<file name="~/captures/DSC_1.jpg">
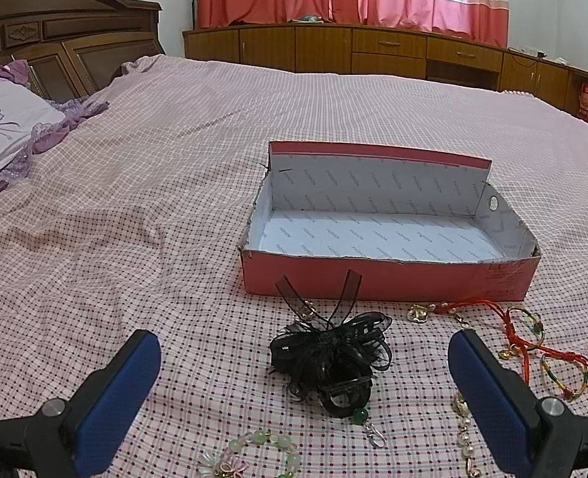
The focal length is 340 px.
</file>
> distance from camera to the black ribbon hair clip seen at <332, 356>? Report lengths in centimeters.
roughly 19 cm
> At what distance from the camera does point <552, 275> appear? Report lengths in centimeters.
roughly 28 cm
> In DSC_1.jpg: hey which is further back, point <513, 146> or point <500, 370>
point <513, 146>
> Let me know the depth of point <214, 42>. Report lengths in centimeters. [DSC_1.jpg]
roughly 200 cm
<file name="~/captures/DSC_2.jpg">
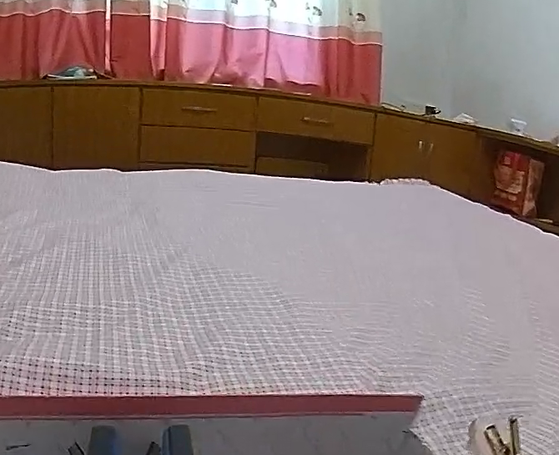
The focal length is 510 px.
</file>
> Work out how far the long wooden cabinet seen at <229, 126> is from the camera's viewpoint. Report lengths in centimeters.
roughly 220 cm
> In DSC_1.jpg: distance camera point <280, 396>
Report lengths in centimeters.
roughly 19 cm
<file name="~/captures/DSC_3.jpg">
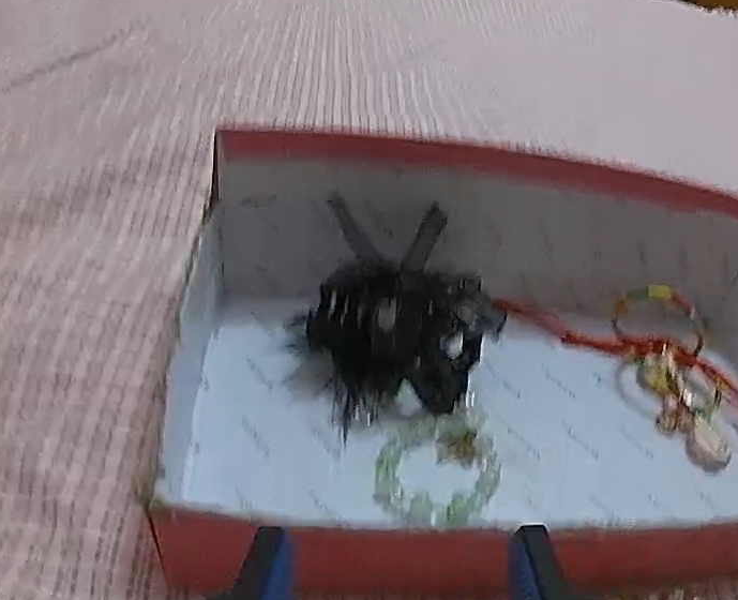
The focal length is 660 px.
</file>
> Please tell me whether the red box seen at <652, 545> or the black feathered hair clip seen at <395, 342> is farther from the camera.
the black feathered hair clip
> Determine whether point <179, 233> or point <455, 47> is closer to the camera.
point <179, 233>
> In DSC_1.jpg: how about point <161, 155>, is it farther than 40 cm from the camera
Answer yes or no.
yes
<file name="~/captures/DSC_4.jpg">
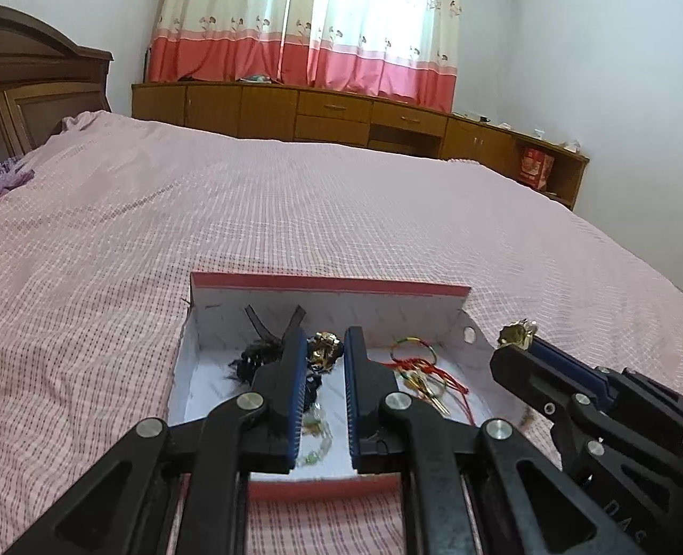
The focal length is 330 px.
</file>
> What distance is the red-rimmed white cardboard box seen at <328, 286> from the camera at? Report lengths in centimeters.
roughly 28 cm
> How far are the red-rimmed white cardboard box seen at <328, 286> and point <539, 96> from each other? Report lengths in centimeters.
roughly 260 cm
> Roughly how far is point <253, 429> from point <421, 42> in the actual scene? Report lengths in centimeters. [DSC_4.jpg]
roughly 277 cm
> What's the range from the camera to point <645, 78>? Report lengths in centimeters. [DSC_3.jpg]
roughly 64 cm
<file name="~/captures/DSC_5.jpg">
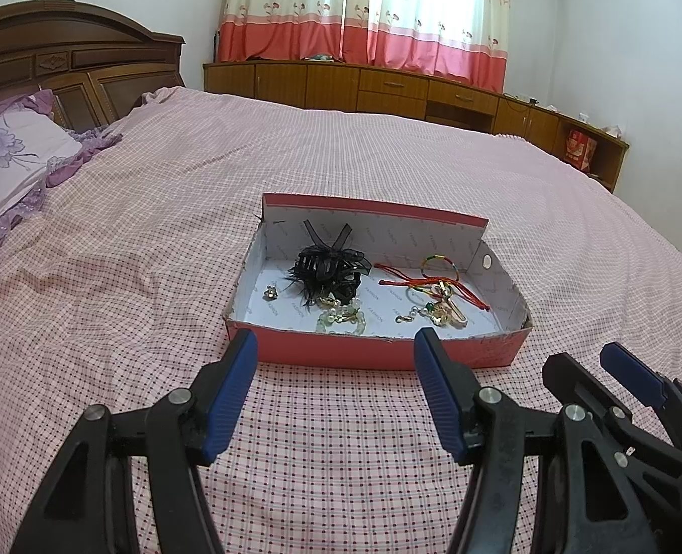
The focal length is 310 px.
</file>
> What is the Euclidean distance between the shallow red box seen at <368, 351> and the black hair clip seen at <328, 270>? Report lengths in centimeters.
roughly 10 cm
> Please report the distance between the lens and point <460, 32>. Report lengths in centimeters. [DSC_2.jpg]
roughly 271 cm
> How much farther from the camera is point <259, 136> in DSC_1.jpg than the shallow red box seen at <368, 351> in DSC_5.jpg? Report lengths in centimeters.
37 cm
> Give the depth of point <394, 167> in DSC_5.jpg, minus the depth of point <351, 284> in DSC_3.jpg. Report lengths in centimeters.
39 cm
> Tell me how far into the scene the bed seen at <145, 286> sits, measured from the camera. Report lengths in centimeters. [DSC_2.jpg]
roughly 57 cm
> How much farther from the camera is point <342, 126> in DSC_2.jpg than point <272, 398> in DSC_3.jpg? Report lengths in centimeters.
209 cm
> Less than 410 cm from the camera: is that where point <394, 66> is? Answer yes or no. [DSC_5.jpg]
yes
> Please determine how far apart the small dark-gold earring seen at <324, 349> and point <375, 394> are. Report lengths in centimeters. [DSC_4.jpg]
roughly 4 cm
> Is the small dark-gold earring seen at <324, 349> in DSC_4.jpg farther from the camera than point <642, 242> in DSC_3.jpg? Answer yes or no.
no
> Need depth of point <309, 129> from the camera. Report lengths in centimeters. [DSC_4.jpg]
roughly 197 cm
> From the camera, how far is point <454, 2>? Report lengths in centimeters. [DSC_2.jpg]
roughly 269 cm
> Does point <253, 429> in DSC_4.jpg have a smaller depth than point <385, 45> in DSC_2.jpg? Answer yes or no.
yes
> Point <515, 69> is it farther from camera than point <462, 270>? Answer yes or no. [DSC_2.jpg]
yes
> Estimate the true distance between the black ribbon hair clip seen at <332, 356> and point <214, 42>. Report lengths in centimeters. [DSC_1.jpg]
roughly 236 cm
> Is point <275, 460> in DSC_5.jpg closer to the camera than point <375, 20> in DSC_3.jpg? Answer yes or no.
yes
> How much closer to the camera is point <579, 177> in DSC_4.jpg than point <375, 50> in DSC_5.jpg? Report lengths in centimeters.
26 cm
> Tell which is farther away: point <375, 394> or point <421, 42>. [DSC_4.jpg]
point <421, 42>
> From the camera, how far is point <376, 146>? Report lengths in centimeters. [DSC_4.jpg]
roughly 215 cm
